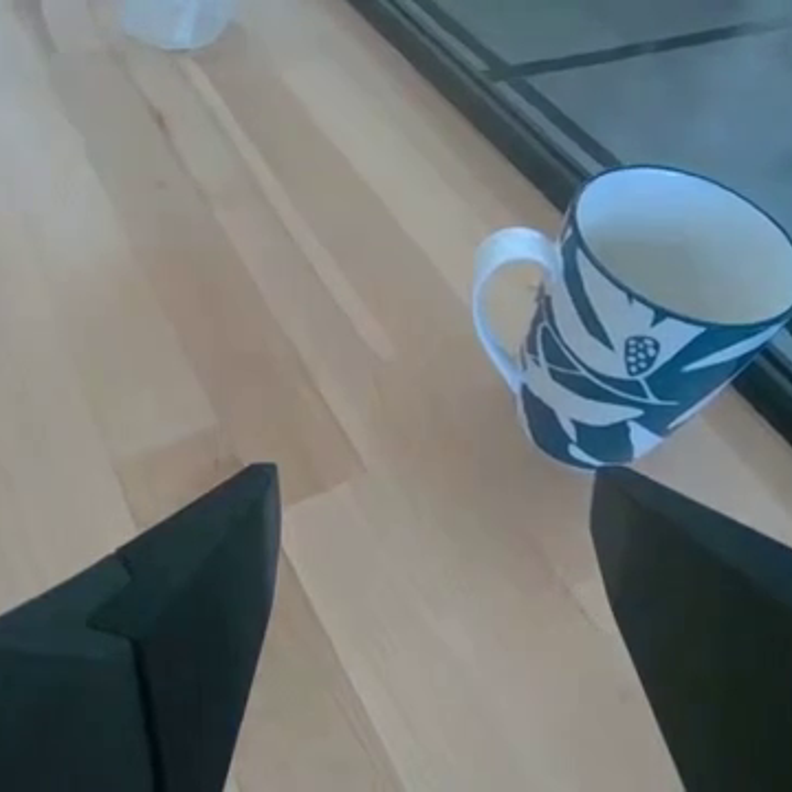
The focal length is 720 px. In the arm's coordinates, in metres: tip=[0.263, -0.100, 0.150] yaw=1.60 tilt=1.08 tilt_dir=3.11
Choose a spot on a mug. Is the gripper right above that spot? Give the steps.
Mug: at (656, 320)
Going straight down, the gripper lands at: (341, 781)
Gap right in the image ≈ 0.091 m
Gap up in the image ≈ 0.114 m
Image right, in the arm's axes = (cos(yaw), sin(yaw)) = (cos(1.60), sin(1.60)) = (-0.029, 1.000)
Image up, in the arm's axes = (-sin(yaw), cos(yaw)) = (-1.000, -0.029)
Move = gap right × image right + gap up × image up = 0.091 × (-0.029, 1.000) + 0.114 × (-1.000, -0.029) = (-0.117, 0.088) m
New position = tip + move = (0.263, -0.100) + (-0.117, 0.088) = (0.146, -0.012) m
Distance to move = √((-0.117)² + 0.088²) = 0.146 m
Lined up (within 0.02 m)? 0.146 ≥ 0.02, so no
